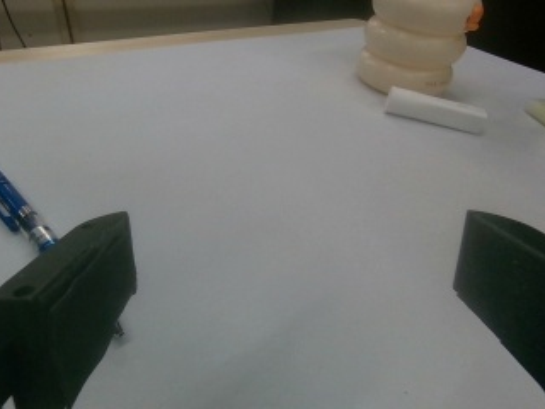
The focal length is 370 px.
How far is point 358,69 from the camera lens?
0.408 m

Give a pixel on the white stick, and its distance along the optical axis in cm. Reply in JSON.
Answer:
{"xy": [435, 109], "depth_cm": 34.6}

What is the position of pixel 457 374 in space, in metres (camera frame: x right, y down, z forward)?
(0.082, 0.076, 0.167)

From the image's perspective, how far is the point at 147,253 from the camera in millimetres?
194

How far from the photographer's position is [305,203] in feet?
0.794

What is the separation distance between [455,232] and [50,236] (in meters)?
0.237

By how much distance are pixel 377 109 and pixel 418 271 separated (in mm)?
204

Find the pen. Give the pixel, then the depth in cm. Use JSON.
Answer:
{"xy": [16, 208], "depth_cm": 19.4}

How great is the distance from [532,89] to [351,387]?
47.7cm

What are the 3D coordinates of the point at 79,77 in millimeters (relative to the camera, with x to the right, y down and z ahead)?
(-180, -118, 337)

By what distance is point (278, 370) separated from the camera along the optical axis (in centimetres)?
15.6

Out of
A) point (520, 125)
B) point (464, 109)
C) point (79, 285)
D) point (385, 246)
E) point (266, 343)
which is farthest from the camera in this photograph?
point (520, 125)

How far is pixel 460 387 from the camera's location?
162 mm

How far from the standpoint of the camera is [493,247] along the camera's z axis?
83 millimetres

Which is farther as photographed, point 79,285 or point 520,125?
point 520,125

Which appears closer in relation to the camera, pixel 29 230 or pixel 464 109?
pixel 29 230

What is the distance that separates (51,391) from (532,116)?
1.571 ft

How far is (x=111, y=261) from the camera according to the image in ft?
0.257

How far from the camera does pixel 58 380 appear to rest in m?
0.060
